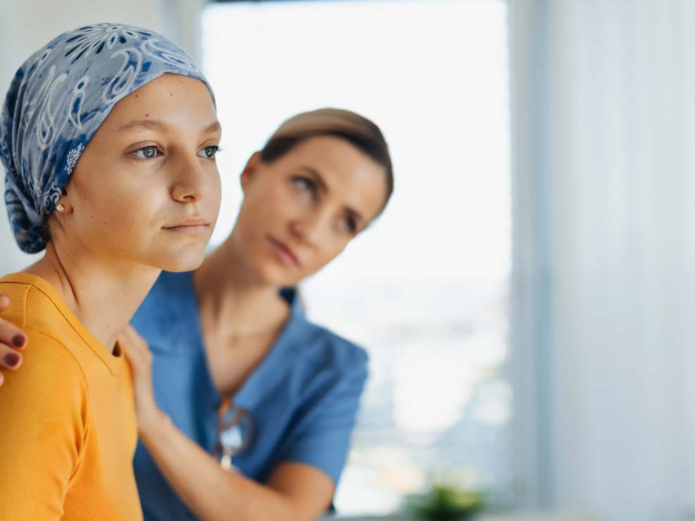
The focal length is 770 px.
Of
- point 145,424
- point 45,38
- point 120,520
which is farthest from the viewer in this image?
point 45,38

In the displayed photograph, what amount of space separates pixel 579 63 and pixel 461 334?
3.57 feet

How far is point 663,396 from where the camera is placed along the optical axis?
9.53 feet

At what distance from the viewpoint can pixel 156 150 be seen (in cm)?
65

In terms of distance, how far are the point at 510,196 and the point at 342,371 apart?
1.89 meters

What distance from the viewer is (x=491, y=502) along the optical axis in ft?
9.81

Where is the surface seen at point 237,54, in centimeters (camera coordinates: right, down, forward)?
(-40, -74, 277)

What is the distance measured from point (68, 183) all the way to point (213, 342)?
1.67ft

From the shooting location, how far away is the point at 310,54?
2.81 m

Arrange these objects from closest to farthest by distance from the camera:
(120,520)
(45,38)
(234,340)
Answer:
(120,520)
(234,340)
(45,38)

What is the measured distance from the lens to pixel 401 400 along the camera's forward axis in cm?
297

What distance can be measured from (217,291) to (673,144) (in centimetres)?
226

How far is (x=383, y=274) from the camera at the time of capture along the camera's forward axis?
2903 millimetres

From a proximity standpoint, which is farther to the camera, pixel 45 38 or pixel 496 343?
pixel 496 343

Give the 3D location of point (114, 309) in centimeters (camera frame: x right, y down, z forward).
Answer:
(-22, 5, 72)

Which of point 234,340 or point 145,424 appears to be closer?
point 145,424

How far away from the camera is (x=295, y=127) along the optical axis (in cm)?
108

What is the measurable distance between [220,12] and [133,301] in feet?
7.57

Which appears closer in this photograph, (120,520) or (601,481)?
(120,520)

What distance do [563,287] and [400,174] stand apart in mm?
734

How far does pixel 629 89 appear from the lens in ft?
9.40

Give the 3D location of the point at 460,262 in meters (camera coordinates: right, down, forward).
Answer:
(0.42, 0.01, 2.93)

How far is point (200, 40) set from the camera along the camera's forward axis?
9.20 feet
